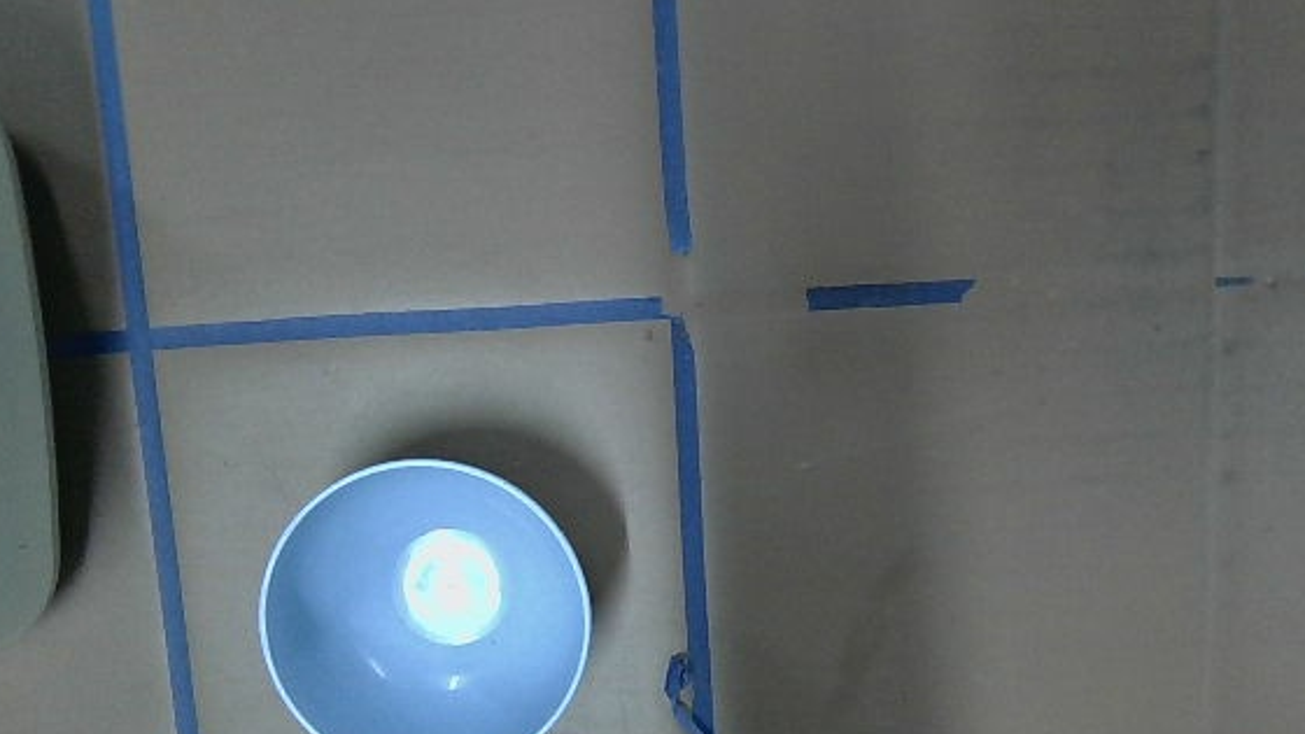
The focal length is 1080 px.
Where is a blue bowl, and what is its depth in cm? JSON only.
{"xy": [425, 593], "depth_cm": 48.7}
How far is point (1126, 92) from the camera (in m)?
0.461
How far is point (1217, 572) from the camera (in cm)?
49.1
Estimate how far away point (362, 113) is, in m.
0.459
